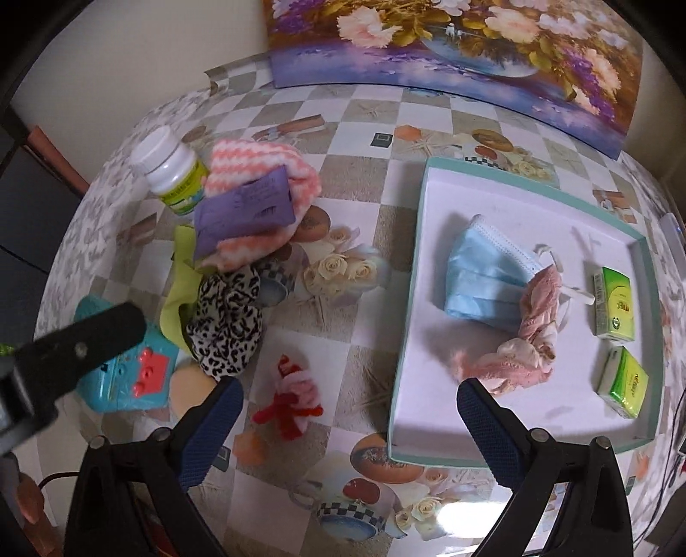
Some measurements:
If you measured straight from the leopard-print scrunchie at (227,325) to the teal plastic toy at (129,368) with a ruler, what would you get, in cm? Digits only.

8.5

Using depth, how far is the purple pack at (245,210) from the pink-and-white zigzag cloth at (261,167), in cm? Digits only.

4.0

Is the pink-and-white zigzag cloth at (261,167) farther from the camera than the blue face mask at (485,279)?

yes

Verify: the teal plastic toy at (129,368) has smaller depth from the camera than the green label at (174,167).

yes

Find the depth of the pink scrunchie at (528,338). Answer in cm. Digits only.

12.9

Estimate the camera's range to the red-and-pink scrunchie at (292,398). Answer in cm. Digits only.

15.7

